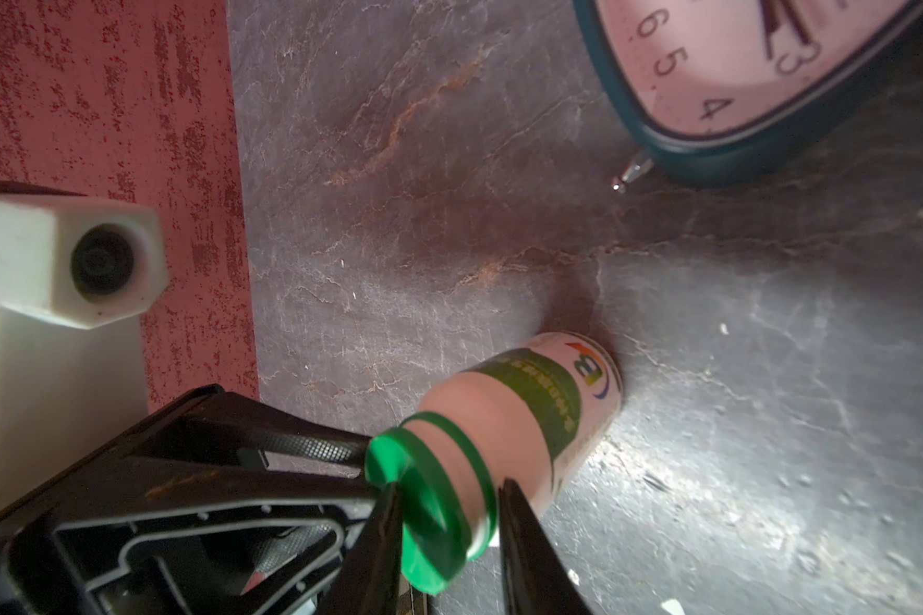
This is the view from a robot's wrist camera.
> If the camera panned left, would the teal alarm clock's distance from the centre of the view grow?
(1) no (2) yes
(2) yes
> Would a person facing the camera see the white bottle at column 517, row 420 to the right of the teal alarm clock?
(1) yes (2) no
(1) yes
> If a scanner read this picture from top to bottom, which of the white bottle at column 517, row 420 or the teal alarm clock would get scanned first?
(1) the teal alarm clock (2) the white bottle
(1) the teal alarm clock
